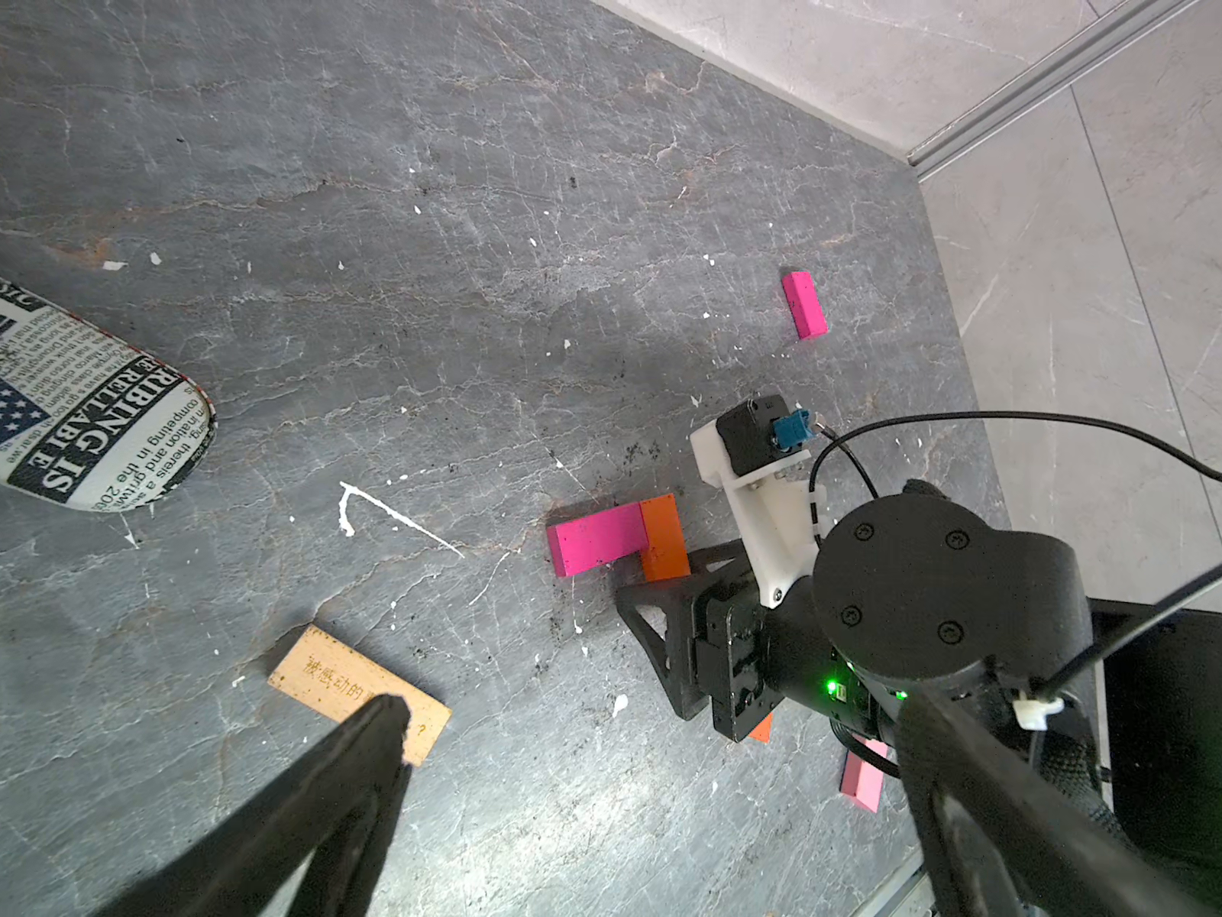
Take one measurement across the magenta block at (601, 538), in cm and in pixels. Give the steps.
Real size ≈ 6.2 cm
Edges: (551, 553), (644, 526)
Size in pixels = √((644 - 551)² + (553 - 526)²) = 97 px
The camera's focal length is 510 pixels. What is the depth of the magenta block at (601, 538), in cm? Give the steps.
Depth = focal length · real size / size in pixels = 510 · 6.2 / 97 = 32.6 cm
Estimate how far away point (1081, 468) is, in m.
0.676
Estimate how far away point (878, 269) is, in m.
0.618
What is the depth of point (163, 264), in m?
0.232
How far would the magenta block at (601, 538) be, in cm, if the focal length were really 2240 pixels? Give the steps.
Depth = focal length · real size / size in pixels = 2240 · 6.2 / 97 = 143.2 cm
